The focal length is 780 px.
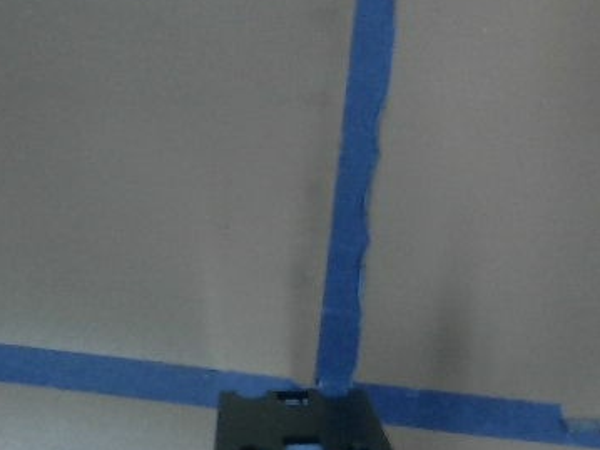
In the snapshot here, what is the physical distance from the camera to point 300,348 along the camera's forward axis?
0.624 ft

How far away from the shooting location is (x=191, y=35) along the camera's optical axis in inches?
7.48

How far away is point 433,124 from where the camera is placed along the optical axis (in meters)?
0.189

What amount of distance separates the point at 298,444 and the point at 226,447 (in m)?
0.012

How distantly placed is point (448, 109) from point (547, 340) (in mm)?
60

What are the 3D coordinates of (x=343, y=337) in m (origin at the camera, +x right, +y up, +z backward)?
(0.011, -0.027, -0.190)

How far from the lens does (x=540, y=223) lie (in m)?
0.189

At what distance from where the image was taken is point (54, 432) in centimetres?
19.2

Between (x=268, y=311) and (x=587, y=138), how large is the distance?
0.279 ft

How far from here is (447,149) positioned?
7.45 inches

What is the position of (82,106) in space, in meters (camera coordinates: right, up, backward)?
(-0.054, 0.029, -0.191)

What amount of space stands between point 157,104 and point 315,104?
0.038 m

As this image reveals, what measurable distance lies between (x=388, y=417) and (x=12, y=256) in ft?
0.336

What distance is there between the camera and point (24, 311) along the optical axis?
0.192 m

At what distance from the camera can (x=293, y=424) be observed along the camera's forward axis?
13.8 cm

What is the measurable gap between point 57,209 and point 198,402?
0.060m

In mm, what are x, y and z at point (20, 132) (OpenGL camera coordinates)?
(-70, 23, -191)

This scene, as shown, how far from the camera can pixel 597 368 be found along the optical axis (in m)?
0.190
